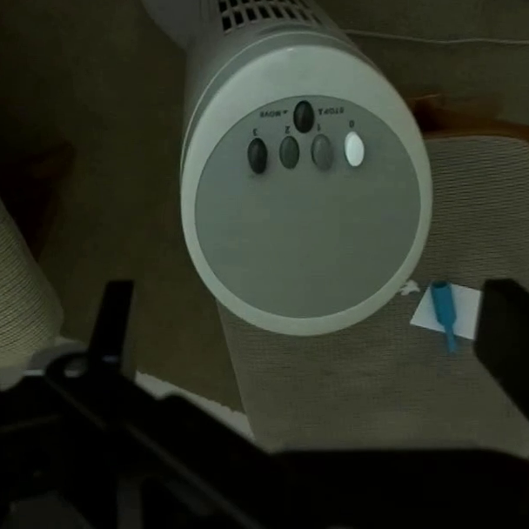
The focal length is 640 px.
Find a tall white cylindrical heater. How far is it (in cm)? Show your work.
Location: (304, 170)
Edges: (183, 144), (404, 103)
Size in the image = sqrt((404 - 183)**2 + (144 - 103)**2) = 225 px
Real size ~ 12.4 cm
Depth = focal length * real size / size in the image = 640 * 12.4 / 225 = 35.3 cm
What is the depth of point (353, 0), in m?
1.002
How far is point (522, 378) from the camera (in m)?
0.139
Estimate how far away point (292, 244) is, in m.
0.372
